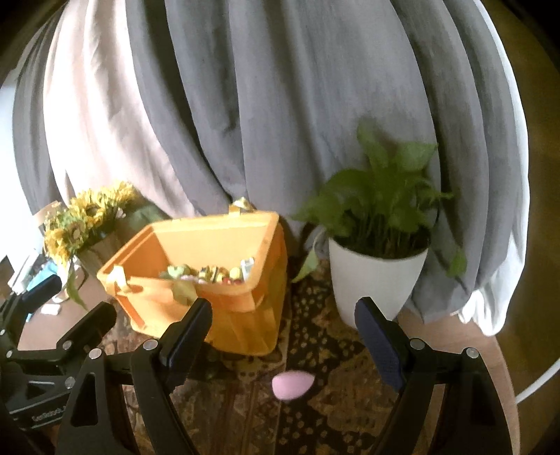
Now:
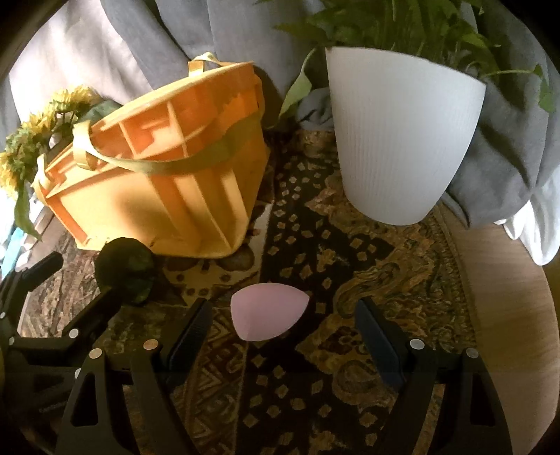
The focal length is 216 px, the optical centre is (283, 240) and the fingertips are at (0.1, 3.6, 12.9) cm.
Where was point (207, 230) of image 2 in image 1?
[255, 339]
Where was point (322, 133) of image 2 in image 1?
[323, 261]
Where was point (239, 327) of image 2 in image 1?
[276, 393]
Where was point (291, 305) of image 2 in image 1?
[304, 381]
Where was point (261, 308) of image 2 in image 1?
[287, 383]
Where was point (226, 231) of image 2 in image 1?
[265, 338]
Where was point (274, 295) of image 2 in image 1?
[294, 376]
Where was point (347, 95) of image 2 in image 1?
[339, 268]
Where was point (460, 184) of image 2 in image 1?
[419, 294]
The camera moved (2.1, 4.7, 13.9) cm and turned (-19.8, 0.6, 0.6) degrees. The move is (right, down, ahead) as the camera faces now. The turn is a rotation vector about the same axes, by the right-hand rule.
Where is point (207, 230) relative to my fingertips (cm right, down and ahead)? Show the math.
Same point in image 1: (255, 339)
Lens distortion: small
With the camera's turn undone = (255, 339) rotated by (19.8, -0.6, -0.6) degrees = (256, 259)
Shift in x = 256 - 207 = 49 px
Pixels from centre = 256 - 283 = -27 px
Depth = (focal length * move right - pixels from centre * move ahead) / shift = (216 * 2.1 - (-27) * 13.9) / 49 = (453.6 - (-375.3)) / 49 = 828.9 / 49 = 16.9 cm
Right of the camera: about -6.2 cm
Down from the camera: about -0.8 cm
From the fingertips = (right, down, depth) - fingertips = (-6.2, -0.8, 16.9) - (0.1, 3.6, 12.9) = (-6.3, -4.4, 4.0) cm
Between the fingers? no
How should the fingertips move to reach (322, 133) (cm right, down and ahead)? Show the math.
Same point in image 1: (323, 261)
Lens distortion: too large to triangulate
Estimated depth: about 28.3 cm
Right of the camera: about 5.6 cm
Down from the camera: about -15.5 cm
From the fingertips = (right, down, depth) - fingertips = (5.6, -15.5, 28.3) - (0.1, 3.6, 12.9) = (5.5, -19.1, 15.4) cm
Between the fingers? no
